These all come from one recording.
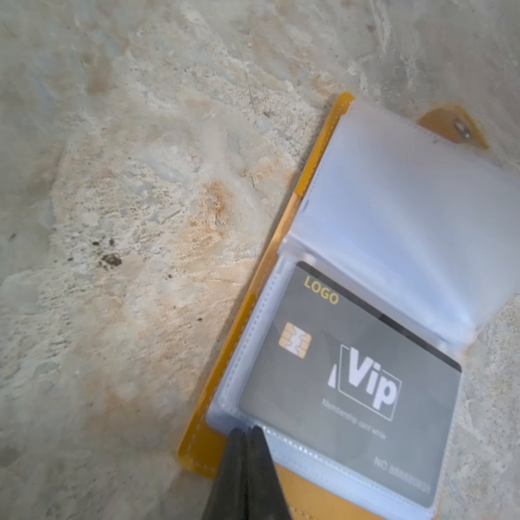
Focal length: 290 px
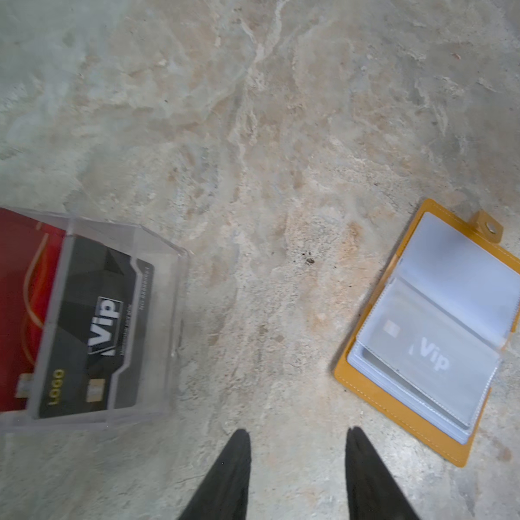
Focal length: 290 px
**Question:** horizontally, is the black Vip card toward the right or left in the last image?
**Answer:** left

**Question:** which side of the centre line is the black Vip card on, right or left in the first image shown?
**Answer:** right

